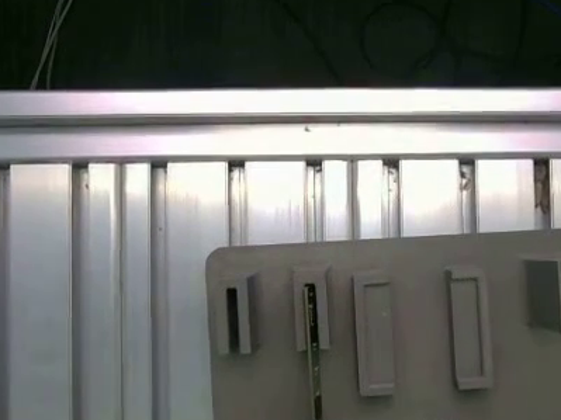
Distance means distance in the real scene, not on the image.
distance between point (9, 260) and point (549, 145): 28.5 cm
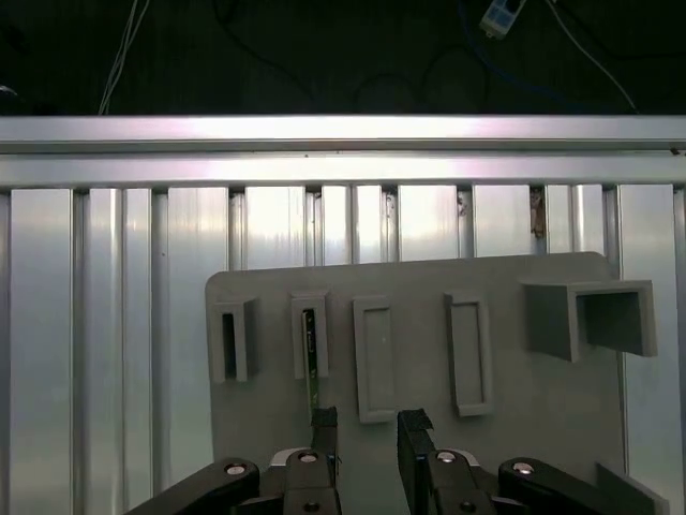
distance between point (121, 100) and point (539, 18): 108.5 cm
